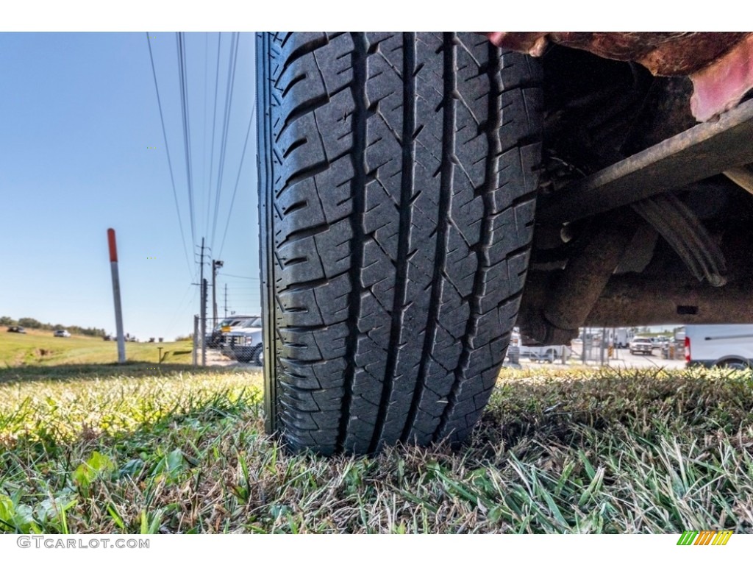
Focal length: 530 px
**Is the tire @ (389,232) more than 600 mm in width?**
No

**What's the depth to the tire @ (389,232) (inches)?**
The depth is 18.5 in.

